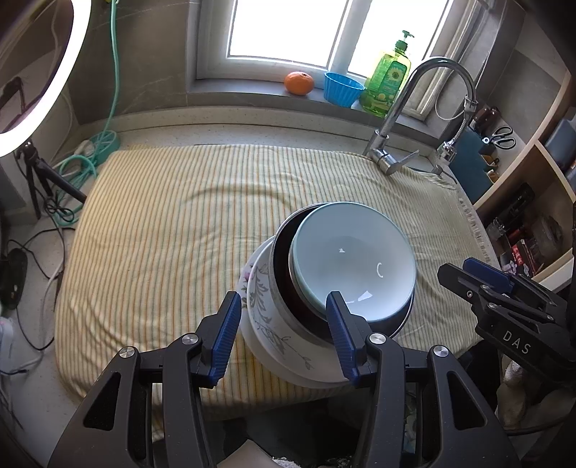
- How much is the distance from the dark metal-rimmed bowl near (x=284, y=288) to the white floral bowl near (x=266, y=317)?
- Looks like 6.9 centimetres.
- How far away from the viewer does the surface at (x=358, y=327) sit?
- Estimated at 8.3 centimetres.
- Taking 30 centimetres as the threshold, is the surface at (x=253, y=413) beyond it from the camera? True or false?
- false
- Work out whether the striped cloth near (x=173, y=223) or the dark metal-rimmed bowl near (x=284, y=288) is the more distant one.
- It would be the striped cloth.
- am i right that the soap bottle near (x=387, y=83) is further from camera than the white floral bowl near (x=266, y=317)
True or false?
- true
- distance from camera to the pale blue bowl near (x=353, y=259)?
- Approximately 18.4 centimetres.
